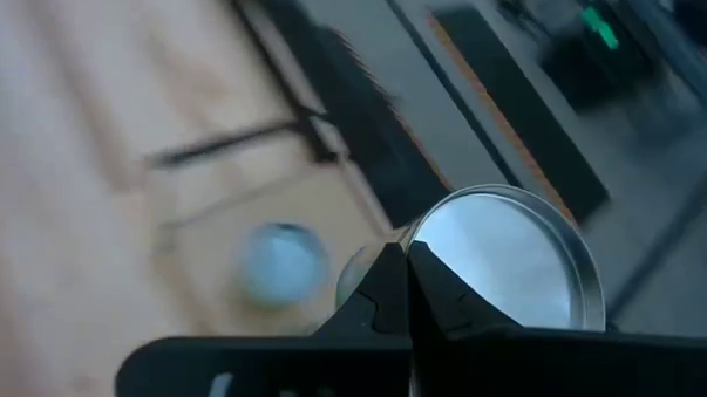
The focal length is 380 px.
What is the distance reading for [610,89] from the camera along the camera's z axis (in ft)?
6.500

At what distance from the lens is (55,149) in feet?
1.235

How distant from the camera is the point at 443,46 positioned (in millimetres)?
1770

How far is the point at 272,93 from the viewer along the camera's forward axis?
50.1 centimetres

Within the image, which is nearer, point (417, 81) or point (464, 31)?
point (417, 81)

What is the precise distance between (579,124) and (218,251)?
1.977 metres

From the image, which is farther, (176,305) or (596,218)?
(596,218)

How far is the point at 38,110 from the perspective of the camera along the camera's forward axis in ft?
1.260

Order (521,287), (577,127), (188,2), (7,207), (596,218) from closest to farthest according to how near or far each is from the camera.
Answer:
(521,287) < (7,207) < (188,2) < (596,218) < (577,127)

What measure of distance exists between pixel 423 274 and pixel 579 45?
244.7 centimetres

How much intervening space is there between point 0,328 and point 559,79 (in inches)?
87.51

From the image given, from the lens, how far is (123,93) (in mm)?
425

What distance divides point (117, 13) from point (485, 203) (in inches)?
20.20

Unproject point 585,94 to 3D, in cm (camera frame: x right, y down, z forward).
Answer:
(121.6, -54.6, 195.1)

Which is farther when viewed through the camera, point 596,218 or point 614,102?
point 614,102

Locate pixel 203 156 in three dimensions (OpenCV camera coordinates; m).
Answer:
(-0.169, -0.047, 0.432)

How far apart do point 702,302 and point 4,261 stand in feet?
7.871

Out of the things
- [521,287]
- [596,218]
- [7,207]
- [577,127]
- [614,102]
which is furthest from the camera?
[614,102]

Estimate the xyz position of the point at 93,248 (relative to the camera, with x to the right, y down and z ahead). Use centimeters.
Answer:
(-24.2, 4.7, 35.6)

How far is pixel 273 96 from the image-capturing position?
50.1 cm

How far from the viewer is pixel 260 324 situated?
1.122 feet

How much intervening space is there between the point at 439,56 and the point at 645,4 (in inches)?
36.42

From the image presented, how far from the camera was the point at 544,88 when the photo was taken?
1.850m
